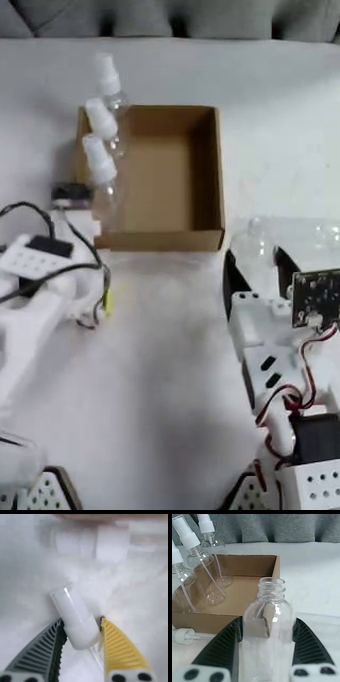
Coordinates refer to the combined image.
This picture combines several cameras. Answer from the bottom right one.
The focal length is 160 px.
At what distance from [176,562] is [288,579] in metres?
0.223

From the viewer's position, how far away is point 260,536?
47.6 centimetres

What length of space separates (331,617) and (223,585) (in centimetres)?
22.8

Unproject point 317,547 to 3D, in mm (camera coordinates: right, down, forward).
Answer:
(176, -146, 440)

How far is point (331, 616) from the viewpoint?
262 mm

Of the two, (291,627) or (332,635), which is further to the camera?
(332,635)

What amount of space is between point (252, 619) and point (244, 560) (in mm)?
251

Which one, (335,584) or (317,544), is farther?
(317,544)

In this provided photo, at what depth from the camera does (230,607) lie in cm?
31.4

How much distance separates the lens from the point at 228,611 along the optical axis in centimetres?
30.8

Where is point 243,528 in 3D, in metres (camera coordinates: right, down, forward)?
(-0.034, -0.201, 0.462)

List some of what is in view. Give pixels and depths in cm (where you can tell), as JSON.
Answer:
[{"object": "grey sofa", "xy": [294, 528], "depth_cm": 42.0}, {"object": "cardboard box", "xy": [242, 566], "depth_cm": 36.2}, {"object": "upright clear bottle", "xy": [268, 602]}]

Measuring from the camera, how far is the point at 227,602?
32.5 centimetres

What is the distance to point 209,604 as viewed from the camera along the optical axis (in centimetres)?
32.2

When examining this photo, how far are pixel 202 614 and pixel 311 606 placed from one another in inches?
7.38

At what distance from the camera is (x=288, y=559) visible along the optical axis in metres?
0.411

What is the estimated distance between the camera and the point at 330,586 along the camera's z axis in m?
0.322

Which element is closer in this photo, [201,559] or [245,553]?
[201,559]
